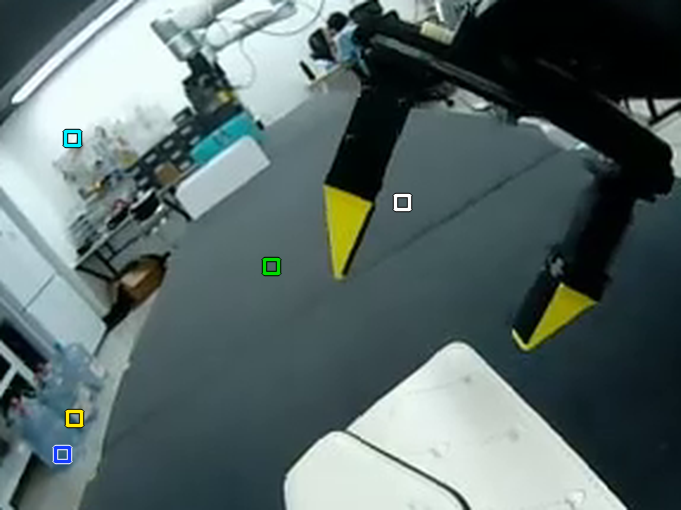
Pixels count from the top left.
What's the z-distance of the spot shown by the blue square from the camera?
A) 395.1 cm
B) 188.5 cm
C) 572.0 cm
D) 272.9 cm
D

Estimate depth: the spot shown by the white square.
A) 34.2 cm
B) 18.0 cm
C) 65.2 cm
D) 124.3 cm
C

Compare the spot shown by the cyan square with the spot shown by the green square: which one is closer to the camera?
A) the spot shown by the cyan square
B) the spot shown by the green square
B

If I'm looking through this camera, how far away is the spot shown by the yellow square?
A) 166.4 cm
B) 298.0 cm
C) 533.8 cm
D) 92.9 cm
B

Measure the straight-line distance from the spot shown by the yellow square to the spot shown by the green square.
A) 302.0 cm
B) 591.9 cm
A

